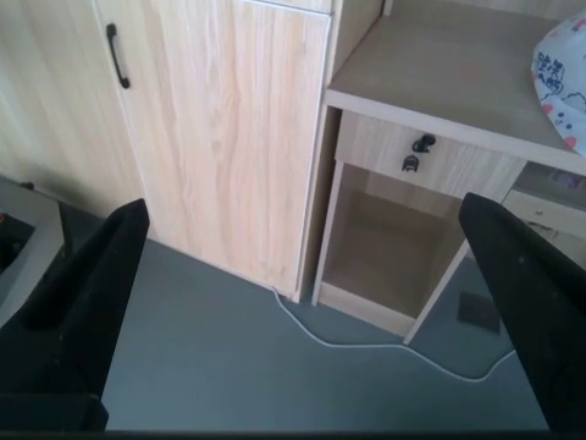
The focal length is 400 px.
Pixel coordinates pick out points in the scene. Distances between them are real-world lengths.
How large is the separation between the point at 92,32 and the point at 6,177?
79.8 centimetres

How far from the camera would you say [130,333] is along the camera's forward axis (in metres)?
1.016

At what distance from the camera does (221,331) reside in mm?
1044

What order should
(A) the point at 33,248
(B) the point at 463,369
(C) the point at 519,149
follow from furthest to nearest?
1. (B) the point at 463,369
2. (A) the point at 33,248
3. (C) the point at 519,149

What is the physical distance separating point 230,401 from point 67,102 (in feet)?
2.545

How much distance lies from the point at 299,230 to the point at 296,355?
0.356m

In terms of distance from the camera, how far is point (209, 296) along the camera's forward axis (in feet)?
3.607

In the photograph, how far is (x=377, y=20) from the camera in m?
0.784

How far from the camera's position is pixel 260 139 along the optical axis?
2.427ft

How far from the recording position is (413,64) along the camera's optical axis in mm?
691

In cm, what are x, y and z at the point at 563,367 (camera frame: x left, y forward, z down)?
(-5.7, 8.8, 3.1)

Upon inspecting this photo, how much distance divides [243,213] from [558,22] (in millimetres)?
725

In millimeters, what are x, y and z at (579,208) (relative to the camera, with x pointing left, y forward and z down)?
(-428, 634, -17)

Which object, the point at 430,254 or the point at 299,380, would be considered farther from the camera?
the point at 430,254

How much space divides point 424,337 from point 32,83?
1131 millimetres

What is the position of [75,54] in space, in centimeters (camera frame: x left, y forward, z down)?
(42.1, 76.4, -32.1)

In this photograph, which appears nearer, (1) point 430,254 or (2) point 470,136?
(2) point 470,136

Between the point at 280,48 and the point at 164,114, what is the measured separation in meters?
0.295

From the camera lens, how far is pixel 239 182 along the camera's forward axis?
2.745ft

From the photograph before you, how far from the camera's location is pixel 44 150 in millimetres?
1038

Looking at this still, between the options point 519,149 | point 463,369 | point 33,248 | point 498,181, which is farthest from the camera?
point 463,369

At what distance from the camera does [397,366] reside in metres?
1.034

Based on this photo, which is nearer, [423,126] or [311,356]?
[423,126]
